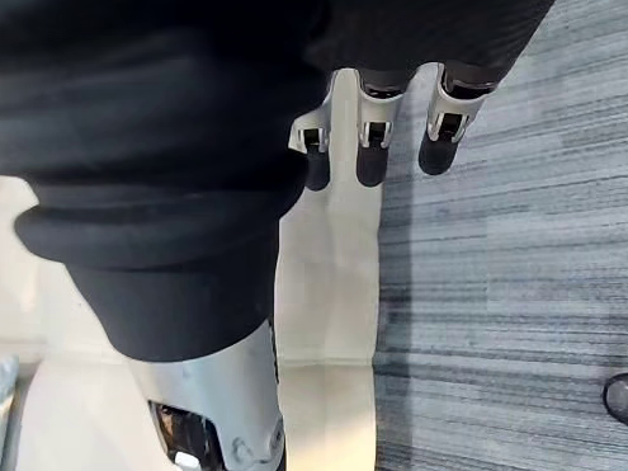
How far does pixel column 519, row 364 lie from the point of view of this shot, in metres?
0.553 metres
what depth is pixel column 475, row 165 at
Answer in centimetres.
64.5 centimetres
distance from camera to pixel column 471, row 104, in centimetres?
14.2 centimetres
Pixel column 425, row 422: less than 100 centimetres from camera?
yes
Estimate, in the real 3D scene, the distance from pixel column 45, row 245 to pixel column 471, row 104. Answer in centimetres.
13.7 centimetres
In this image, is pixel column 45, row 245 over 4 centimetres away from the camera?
yes
